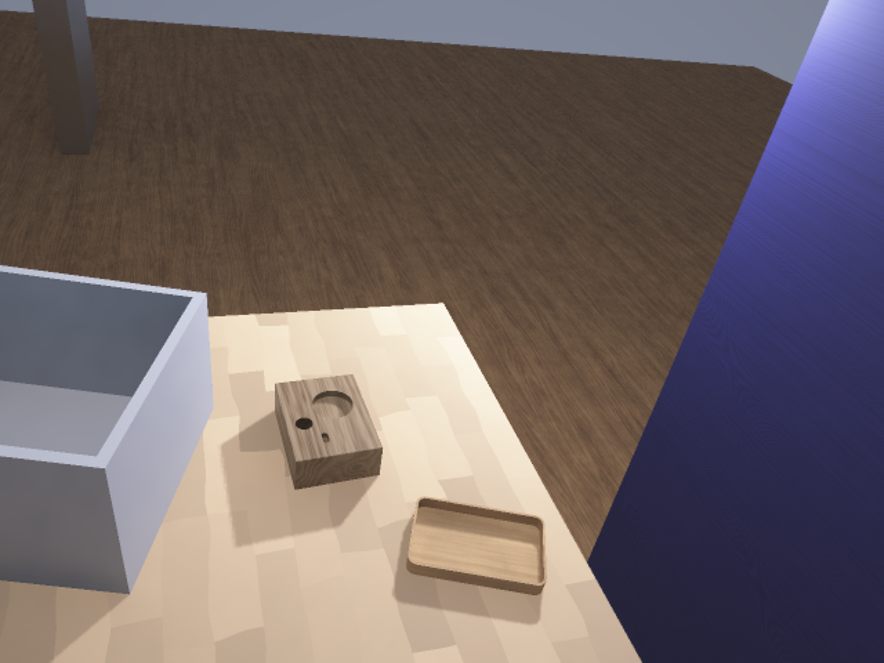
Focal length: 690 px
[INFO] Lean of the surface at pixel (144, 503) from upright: 0 deg
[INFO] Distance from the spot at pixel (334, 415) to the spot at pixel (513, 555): 17.0 centimetres
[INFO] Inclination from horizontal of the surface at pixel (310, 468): 90 deg
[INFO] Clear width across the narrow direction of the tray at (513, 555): 5.5 centimetres
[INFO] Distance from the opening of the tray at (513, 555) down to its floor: 0.9 centimetres
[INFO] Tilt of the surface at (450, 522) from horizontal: 0 deg
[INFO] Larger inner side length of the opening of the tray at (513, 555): 9.0 centimetres
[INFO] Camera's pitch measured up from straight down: 55 deg
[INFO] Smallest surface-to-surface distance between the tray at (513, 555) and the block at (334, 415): 4.1 centimetres
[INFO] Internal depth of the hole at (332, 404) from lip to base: 0.6 centimetres
